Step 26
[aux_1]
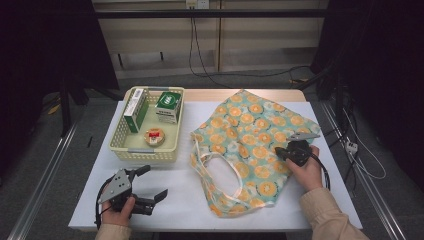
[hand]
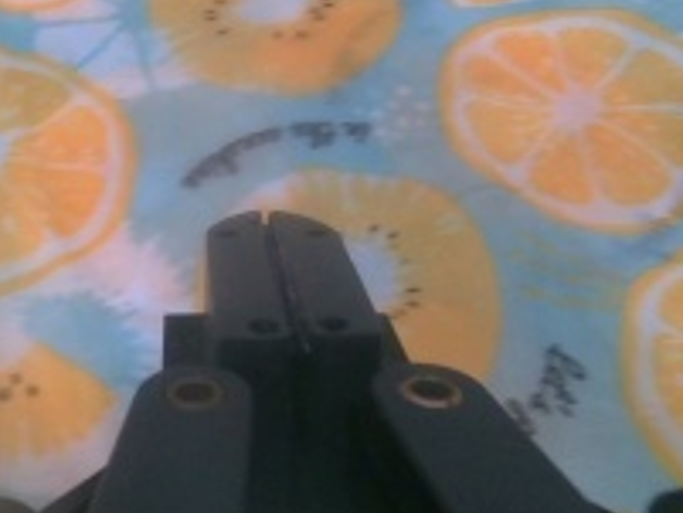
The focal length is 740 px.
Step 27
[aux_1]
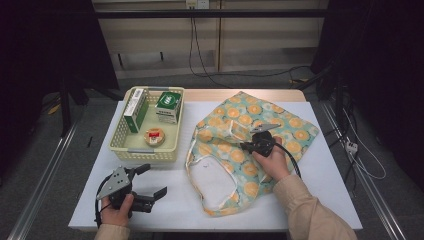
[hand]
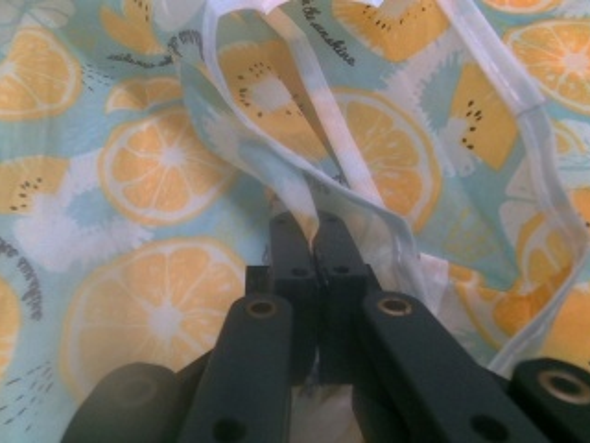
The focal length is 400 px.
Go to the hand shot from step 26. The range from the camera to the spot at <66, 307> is 0.120 m.
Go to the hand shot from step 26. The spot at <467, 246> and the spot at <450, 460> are 0.071 m apart.
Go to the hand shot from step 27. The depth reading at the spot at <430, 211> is 0.113 m.
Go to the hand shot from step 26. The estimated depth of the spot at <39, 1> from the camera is 0.143 m.
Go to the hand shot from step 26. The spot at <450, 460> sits 0.066 m from the camera.
